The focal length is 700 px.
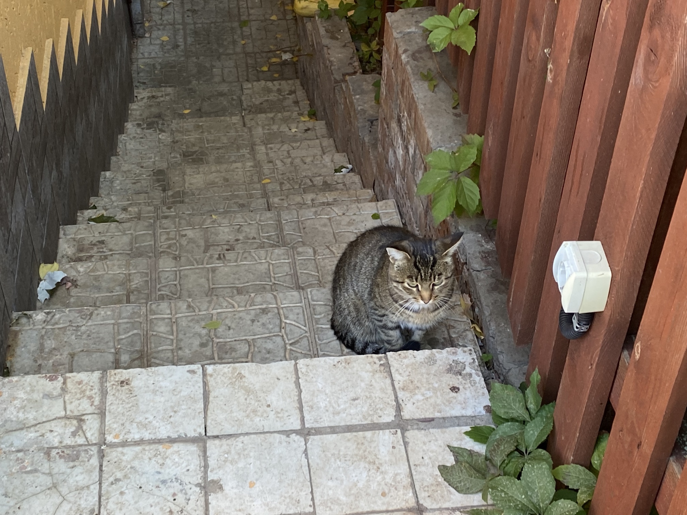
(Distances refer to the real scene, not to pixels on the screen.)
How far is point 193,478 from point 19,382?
83cm

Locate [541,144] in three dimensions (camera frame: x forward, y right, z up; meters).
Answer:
(2.57, 0.72, 0.41)

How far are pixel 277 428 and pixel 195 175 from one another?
176 inches

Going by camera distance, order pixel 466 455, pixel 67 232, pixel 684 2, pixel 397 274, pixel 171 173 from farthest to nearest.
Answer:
pixel 171 173 → pixel 67 232 → pixel 397 274 → pixel 466 455 → pixel 684 2

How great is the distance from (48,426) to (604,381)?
6.32 ft

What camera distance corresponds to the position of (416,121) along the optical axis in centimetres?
419

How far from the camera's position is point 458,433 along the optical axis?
2.61m

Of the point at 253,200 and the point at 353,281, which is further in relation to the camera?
the point at 253,200

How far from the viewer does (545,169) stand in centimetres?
252

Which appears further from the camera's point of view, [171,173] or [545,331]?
[171,173]

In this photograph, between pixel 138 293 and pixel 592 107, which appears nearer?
pixel 592 107

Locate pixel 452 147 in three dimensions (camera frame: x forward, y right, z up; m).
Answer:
(3.81, 0.59, 0.59)

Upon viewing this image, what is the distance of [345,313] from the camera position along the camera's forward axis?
371 centimetres

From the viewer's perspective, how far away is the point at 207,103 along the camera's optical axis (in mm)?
9297

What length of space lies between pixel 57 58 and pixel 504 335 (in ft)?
12.3

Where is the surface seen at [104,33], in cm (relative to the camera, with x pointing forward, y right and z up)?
(746, -253, 238)

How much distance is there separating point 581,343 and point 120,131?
6.90 metres

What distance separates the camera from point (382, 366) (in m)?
2.87

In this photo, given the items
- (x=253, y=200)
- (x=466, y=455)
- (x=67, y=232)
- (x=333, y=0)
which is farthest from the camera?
(x=333, y=0)

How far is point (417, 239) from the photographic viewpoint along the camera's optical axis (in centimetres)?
354

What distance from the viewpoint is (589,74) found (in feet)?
7.02

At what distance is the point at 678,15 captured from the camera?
161 cm

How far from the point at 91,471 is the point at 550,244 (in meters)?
1.83
